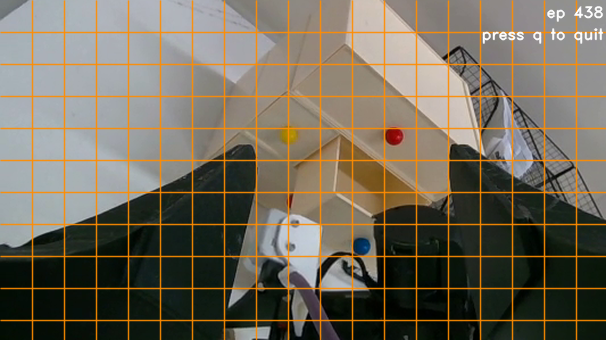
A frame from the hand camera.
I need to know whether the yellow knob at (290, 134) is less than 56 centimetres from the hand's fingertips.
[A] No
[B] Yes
B
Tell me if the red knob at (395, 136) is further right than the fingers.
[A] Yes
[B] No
A
